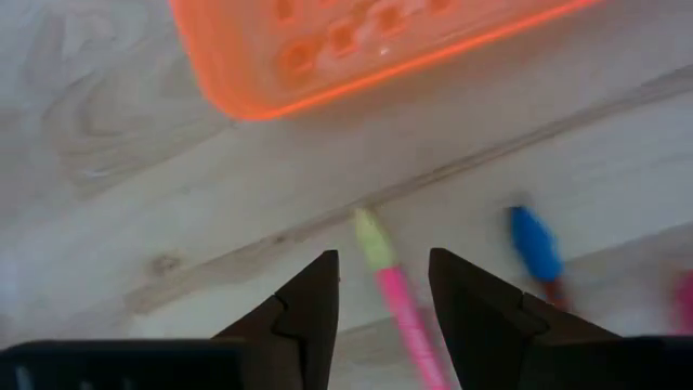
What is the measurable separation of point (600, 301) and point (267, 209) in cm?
13.1

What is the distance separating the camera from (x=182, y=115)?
15.7 centimetres

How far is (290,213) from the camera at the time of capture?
0.15 m

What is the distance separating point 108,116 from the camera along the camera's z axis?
6.66 inches

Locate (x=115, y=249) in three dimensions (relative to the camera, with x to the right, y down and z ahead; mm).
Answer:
(-124, 27, 184)

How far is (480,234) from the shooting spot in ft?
0.42

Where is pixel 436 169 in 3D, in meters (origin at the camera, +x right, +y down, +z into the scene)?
(0.032, -0.011, 0.130)

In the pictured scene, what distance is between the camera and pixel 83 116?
0.570 feet

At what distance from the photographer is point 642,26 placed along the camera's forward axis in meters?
0.10

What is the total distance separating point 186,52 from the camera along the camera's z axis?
15.0cm

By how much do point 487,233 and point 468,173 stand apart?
0.91 inches

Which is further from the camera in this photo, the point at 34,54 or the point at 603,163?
the point at 34,54

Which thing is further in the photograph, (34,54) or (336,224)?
(34,54)

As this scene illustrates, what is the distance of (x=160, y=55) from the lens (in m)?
0.15

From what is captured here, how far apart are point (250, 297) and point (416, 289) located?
3.05 inches

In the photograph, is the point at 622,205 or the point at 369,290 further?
the point at 369,290

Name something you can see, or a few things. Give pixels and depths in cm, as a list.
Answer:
- thin pink pen (400, 307): 14.1 cm
